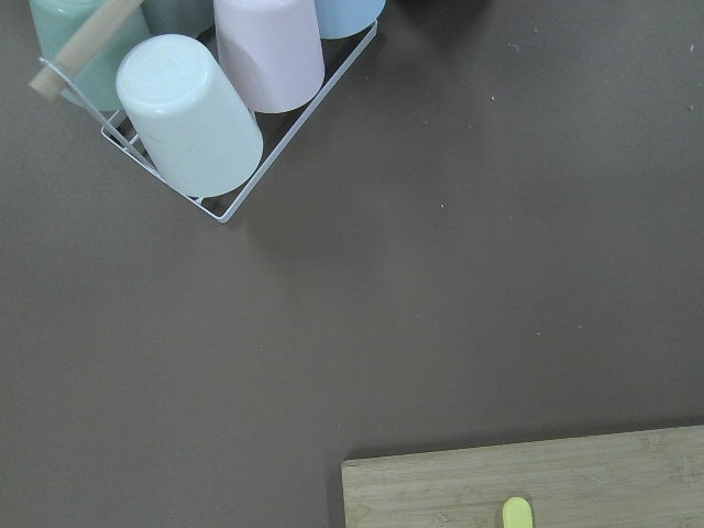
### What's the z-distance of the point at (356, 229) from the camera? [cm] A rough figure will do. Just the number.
44

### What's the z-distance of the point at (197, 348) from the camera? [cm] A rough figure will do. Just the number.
42

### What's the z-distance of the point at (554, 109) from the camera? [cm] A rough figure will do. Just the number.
46

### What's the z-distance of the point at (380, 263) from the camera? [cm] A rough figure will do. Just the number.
43

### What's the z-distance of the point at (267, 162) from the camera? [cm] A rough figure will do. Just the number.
44

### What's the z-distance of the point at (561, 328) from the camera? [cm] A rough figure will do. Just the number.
43

